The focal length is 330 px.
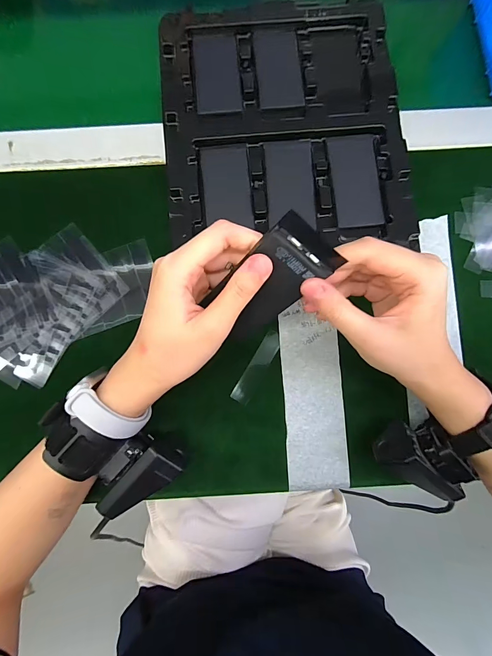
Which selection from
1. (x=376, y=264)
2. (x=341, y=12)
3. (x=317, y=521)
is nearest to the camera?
(x=376, y=264)

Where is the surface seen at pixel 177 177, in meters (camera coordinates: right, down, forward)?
(-0.064, -0.140, 0.310)

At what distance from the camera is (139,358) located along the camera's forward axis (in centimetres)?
21.1

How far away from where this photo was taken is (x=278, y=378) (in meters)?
0.29

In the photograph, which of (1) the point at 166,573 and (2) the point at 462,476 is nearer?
(2) the point at 462,476

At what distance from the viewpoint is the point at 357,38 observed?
33.3cm

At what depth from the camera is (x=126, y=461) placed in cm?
24.1

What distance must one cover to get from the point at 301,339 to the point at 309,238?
0.12 m

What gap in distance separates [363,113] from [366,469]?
32.6 centimetres

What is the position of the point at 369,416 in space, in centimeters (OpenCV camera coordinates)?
(10.7, 7.7, 29.0)

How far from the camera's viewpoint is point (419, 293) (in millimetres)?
189

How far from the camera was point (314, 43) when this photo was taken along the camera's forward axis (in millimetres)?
332

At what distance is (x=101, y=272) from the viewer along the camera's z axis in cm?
30.6

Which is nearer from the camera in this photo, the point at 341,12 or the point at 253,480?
the point at 253,480

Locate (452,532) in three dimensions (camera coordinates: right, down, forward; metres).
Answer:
(0.400, 0.396, 0.644)

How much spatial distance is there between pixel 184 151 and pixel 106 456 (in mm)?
272

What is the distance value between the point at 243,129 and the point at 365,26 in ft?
0.54

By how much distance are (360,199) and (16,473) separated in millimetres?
357

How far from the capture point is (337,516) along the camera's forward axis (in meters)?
0.48

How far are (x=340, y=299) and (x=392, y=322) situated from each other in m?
0.04

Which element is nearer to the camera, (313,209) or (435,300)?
(435,300)

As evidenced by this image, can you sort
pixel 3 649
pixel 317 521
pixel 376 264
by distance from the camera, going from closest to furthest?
pixel 376 264 → pixel 3 649 → pixel 317 521

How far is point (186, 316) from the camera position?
0.669 feet
